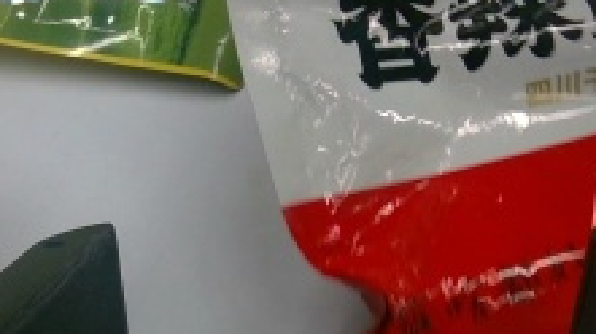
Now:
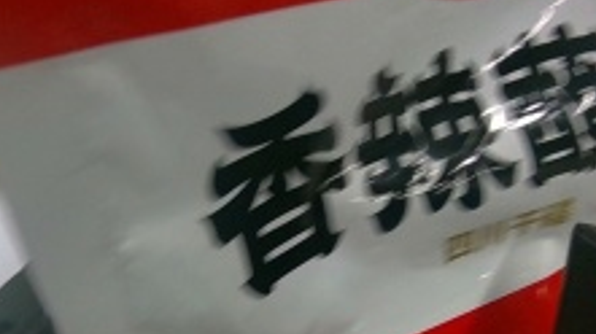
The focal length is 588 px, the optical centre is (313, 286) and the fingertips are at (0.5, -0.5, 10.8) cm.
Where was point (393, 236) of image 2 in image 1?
[478, 75]
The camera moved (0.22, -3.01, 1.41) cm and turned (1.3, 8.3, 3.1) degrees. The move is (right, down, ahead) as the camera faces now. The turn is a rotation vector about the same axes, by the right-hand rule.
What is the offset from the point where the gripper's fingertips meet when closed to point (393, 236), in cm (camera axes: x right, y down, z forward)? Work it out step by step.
Same point in image 1: (478, 75)
Lens distortion: small
With the camera's turn undone = (478, 75) rotated by (-1.3, -8.3, -3.1) degrees = (377, 90)
Disparity in y = 90 - 236 = -146 px
Pixels from centre = 90 - 286 = -196 px
Depth = (focal length * move down - pixels from centre * move ahead) / disparity = (588 * (-3.01) - (-196) * 1.41) / (-146) = (-1769.88 - (-276.36)) / (-146) = -1493.52 / (-146) = 10.2 cm
Right of the camera = (x - centre x) * depth / focal length = (393 - 313) * 10.2 / 588 = 1.4 cm
Down from the camera = (y - centre y) * depth / focal length = (236 - 286) * 10.2 / 588 = -0.9 cm
From the fingertips = (right, down, depth) - fingertips = (1.4, -0.9, 10.2) - (0.5, -0.5, 10.8) = (0.9, -0.4, -0.6) cm
Is that point where the fingertips would close? yes
